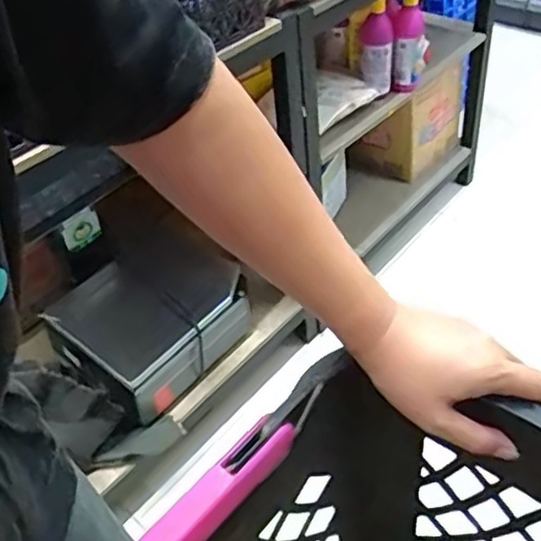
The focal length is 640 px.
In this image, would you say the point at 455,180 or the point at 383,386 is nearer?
the point at 383,386

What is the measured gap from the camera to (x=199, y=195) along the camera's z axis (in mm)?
411

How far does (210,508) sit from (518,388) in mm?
218

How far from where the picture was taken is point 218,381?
137.7 centimetres

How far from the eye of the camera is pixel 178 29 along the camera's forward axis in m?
0.342

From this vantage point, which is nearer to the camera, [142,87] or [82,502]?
[142,87]

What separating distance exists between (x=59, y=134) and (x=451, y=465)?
0.377m

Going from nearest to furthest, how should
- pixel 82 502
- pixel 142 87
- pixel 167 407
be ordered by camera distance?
pixel 142 87
pixel 82 502
pixel 167 407

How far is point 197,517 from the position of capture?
426 mm

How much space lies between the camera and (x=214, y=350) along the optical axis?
1399mm

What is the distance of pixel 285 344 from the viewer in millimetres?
1582

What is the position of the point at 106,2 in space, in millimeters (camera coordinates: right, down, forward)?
(-80, -130, 304)

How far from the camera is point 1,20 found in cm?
26.9

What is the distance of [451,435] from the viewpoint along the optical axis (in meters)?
0.446

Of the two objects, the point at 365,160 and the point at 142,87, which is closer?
the point at 142,87

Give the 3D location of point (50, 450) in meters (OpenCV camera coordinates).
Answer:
(-0.179, 0.145, 0.545)

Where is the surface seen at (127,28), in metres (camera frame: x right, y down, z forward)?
(-0.073, -0.124, 0.321)

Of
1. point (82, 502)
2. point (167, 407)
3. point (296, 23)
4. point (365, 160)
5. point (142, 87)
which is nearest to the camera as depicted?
point (142, 87)

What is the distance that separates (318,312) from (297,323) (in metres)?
1.133

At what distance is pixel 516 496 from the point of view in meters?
0.484

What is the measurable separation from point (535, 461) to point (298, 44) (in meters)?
0.819

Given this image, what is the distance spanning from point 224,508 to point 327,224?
0.653 ft

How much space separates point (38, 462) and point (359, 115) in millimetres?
1076
